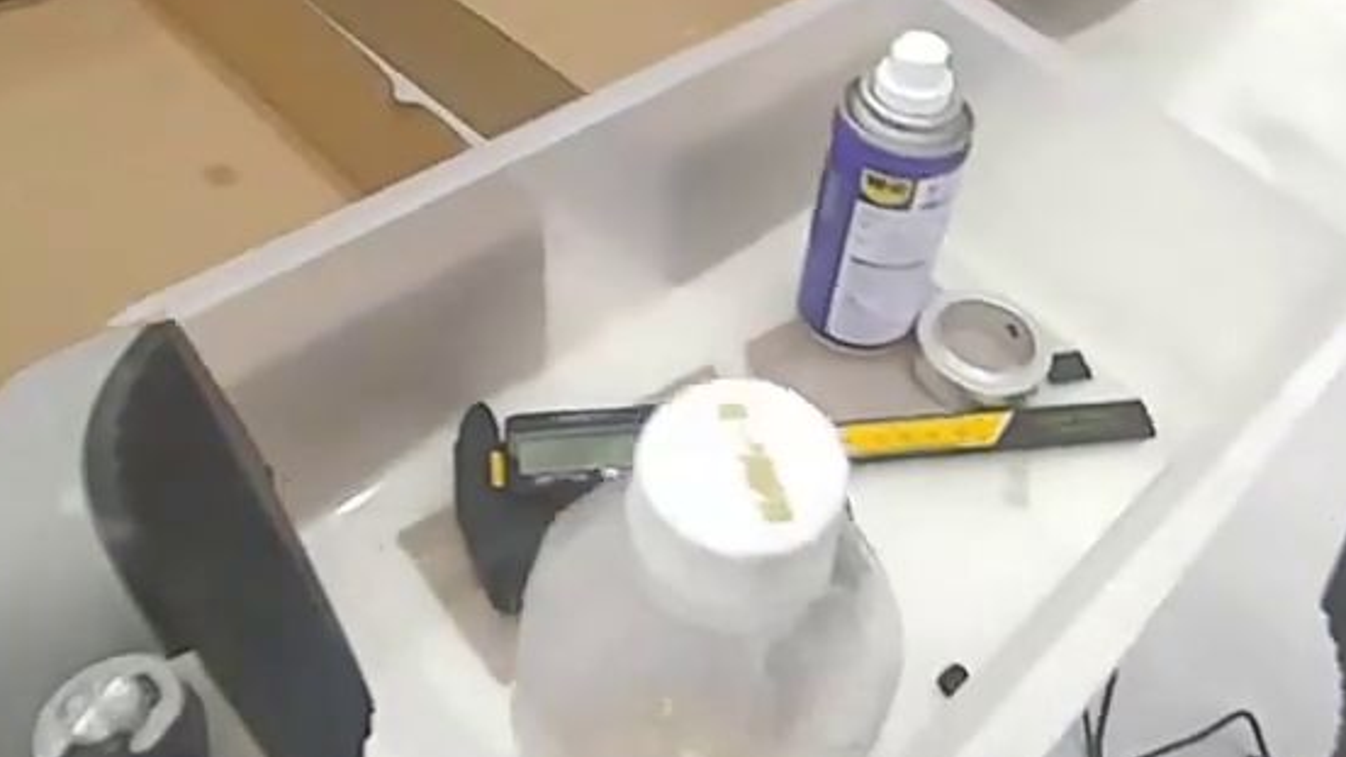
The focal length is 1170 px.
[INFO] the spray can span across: 4.2cm
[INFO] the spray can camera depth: 36.4cm
